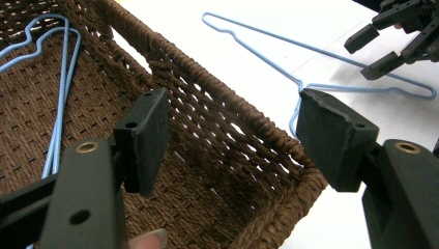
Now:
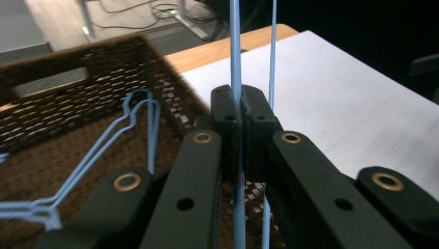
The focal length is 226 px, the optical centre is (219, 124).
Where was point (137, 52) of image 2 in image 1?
out of view
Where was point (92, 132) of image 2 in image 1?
out of view
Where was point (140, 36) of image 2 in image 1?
out of view
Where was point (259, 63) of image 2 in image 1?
out of view
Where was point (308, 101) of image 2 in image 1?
[267, 27]
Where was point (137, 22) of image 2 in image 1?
out of view
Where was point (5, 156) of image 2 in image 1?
out of view
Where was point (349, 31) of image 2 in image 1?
out of view
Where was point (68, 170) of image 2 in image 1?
out of view
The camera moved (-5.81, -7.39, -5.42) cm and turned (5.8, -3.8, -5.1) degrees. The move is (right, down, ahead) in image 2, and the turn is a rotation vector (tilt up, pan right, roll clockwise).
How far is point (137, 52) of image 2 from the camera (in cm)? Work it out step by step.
Match in image 1: out of view, so can't triangulate
Depth by eye ≈ 34.1 cm
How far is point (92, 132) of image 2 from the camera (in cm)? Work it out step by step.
Match in image 1: out of view, so can't triangulate
Depth by eye ≈ 34.2 cm
